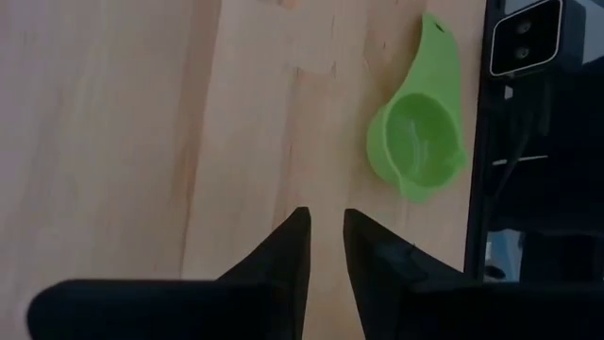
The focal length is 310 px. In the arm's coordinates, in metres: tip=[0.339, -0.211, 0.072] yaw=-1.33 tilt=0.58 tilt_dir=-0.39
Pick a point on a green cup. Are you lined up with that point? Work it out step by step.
Green cup: pixel (416, 152)
Where the gripper would land: (276, 218)
Error right in the image: about 0.082 m
Error up in the image: about 0.040 m
Image right, in the arm's axes = (cos(yaw), sin(yaw)) = (cos(-1.33), sin(-1.33)) = (0.238, -0.971)
Image up, in the arm's axes = (-sin(yaw), cos(yaw)) = (0.971, 0.238)
Move = error right * image right + error up * image up = 0.082 * (0.238, -0.971) + 0.040 * (0.971, 0.238) = (0.058, -0.070) m
New position = tip + move = (0.339, -0.211) + (0.058, -0.070) = (0.397, -0.281) m
Distance to move = sqrt(0.058^2 + (-0.070)^2) = 0.091 m
Lined up (within 0.02 m)? 0.091 >= 0.02, so no
